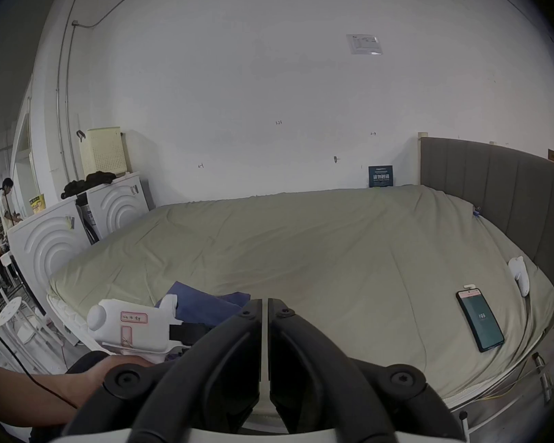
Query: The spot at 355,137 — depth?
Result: 44.4 in
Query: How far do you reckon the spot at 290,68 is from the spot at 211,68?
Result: 22.5 in
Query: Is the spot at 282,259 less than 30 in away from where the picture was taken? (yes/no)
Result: yes
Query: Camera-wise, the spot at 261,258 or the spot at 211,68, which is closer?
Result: the spot at 261,258
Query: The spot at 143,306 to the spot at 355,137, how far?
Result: 52.3 in
